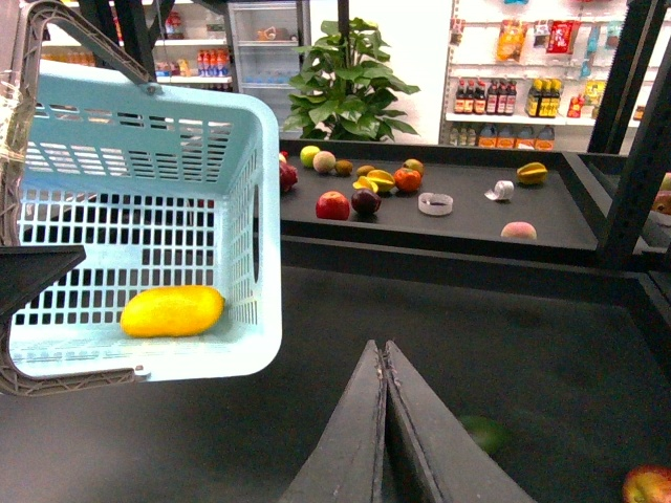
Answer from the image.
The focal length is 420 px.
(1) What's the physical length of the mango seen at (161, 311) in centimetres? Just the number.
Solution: 11.7
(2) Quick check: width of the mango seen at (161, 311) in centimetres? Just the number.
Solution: 6.1
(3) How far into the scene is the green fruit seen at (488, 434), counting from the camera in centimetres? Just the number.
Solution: 52.4
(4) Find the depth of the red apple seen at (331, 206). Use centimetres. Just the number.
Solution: 110.7
